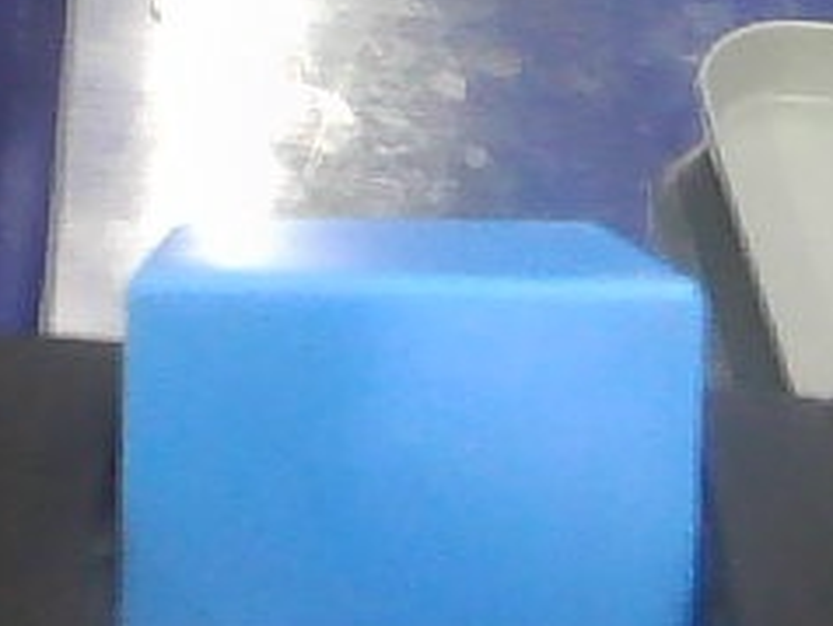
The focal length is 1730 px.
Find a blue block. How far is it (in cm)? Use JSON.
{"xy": [414, 438], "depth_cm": 9.5}
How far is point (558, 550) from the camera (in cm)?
9.8
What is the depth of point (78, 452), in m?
0.10
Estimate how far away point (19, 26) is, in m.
1.20
